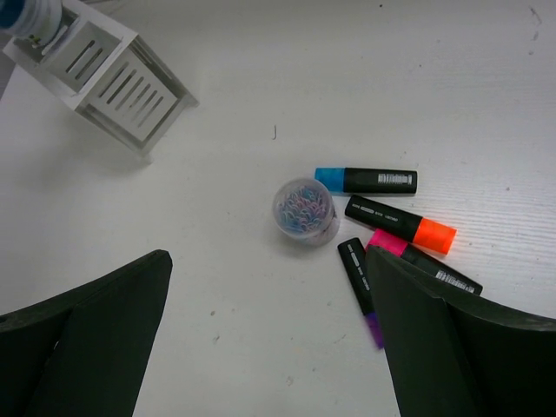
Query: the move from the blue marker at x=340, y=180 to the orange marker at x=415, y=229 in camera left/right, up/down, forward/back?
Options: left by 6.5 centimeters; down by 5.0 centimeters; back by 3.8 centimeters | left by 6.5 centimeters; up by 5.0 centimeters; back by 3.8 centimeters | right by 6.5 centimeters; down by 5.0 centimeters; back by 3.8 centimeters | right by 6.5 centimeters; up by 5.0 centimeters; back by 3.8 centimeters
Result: right by 6.5 centimeters; down by 5.0 centimeters; back by 3.8 centimeters
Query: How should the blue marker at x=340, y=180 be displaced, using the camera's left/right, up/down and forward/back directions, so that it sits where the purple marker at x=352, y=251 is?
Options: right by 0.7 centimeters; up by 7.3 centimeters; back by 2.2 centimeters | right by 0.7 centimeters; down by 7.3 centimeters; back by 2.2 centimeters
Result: right by 0.7 centimeters; down by 7.3 centimeters; back by 2.2 centimeters
